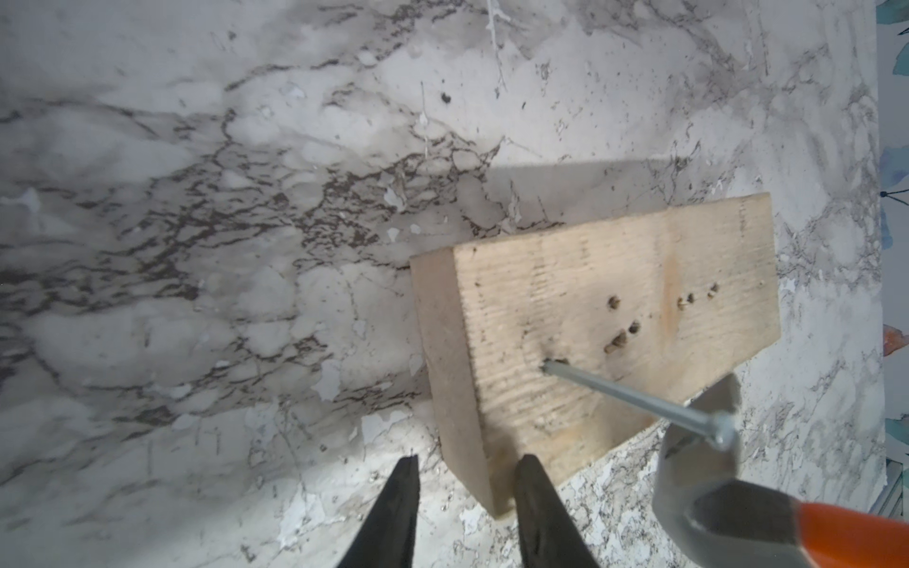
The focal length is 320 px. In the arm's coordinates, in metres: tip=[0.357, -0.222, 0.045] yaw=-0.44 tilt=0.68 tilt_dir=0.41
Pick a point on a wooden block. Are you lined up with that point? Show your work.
Wooden block: pixel (645, 297)
Going straight down, the gripper lands at: (419, 430)
Gap right in the picture ≈ 0.076 m
Gap up in the picture ≈ 0.048 m
Picture right, in the arm's axes = (cos(yaw), sin(yaw)) = (cos(-0.44), sin(-0.44)) = (0.905, -0.426)
Picture up, in the arm's axes = (-sin(yaw), cos(yaw)) = (0.426, 0.905)
Move = gap right × picture right + gap up × picture up = 0.076 × (0.905, -0.426) + 0.048 × (0.426, 0.905) = (0.089, 0.011) m
Goal = tip + move = (0.357, -0.222) + (0.089, 0.011) = (0.446, -0.211) m
Distance to move = √(0.089² + 0.011²) = 0.090 m
Lined up (within 0.02 m)? 0.090 ≥ 0.02, so no
